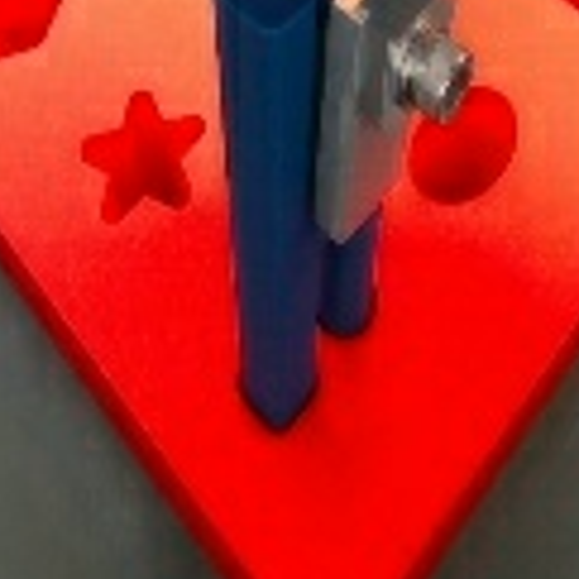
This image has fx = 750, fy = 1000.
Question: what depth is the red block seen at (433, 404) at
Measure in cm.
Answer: About 18.8 centimetres from the camera.

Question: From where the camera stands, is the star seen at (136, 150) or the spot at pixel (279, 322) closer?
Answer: The spot at pixel (279, 322) is nearer.

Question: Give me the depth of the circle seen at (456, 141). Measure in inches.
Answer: Approximately 9.1 inches.

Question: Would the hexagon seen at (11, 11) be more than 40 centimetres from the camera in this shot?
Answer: no

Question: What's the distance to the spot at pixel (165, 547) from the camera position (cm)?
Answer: That's 22.5 centimetres.

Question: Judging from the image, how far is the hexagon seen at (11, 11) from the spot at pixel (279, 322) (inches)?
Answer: Estimated: 6.3 inches.

